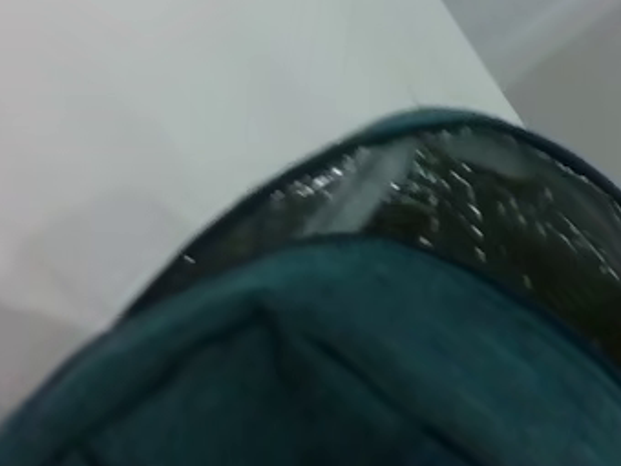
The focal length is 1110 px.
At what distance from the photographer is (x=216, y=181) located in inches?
19.31

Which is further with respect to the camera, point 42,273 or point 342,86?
point 342,86

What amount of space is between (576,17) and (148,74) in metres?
0.998

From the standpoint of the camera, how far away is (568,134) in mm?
1496

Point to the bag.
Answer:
(346, 441)

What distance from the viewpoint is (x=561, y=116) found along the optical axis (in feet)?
4.912

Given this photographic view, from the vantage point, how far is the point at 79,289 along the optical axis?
39.5cm

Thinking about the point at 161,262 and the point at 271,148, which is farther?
the point at 271,148

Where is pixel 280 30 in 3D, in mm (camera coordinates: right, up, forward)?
(-17, 113, 613)

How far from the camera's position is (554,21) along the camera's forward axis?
4.429 ft

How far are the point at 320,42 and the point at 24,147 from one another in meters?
0.270

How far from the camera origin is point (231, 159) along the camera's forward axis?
0.508 meters

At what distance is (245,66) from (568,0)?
0.828 meters

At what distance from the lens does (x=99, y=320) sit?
1.293 feet

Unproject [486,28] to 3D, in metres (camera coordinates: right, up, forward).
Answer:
(0.196, 0.228, 1.219)

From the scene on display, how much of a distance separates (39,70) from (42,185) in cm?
5.6

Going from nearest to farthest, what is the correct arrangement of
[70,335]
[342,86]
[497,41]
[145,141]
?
[70,335], [145,141], [342,86], [497,41]

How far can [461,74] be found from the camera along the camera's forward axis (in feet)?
2.615
